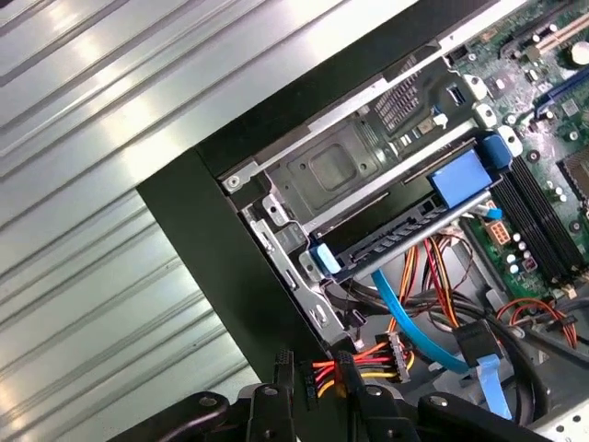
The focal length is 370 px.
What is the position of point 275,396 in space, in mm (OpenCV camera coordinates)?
(-5, 49, 104)

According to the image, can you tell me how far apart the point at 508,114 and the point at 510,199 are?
0.259ft

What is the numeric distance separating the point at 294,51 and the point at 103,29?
189 millimetres

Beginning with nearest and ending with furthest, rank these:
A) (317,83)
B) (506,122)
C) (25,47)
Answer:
1. (317,83)
2. (506,122)
3. (25,47)

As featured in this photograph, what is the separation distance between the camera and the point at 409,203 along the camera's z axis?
201 millimetres

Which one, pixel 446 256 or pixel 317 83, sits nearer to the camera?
pixel 317 83

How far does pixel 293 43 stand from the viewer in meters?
0.354

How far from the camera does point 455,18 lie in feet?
0.580

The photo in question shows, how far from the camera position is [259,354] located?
0.184m

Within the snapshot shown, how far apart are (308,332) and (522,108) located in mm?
302

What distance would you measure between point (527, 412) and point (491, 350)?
5.28 inches

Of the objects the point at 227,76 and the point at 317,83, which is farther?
the point at 227,76

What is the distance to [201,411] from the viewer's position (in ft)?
0.312

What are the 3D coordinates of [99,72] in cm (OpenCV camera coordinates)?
(-19.2, -15.2, 35.6)

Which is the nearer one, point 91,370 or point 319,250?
point 319,250

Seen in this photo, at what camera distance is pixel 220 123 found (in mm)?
358

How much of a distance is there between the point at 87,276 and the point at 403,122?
0.334 metres

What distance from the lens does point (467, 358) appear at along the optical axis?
0.148 meters

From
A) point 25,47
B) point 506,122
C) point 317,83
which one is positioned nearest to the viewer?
point 317,83

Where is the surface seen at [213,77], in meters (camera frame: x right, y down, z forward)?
(-0.079, -0.145, 0.356)

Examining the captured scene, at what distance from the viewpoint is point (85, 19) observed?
0.353m

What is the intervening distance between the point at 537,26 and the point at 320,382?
0.364m

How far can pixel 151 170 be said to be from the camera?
1.188ft
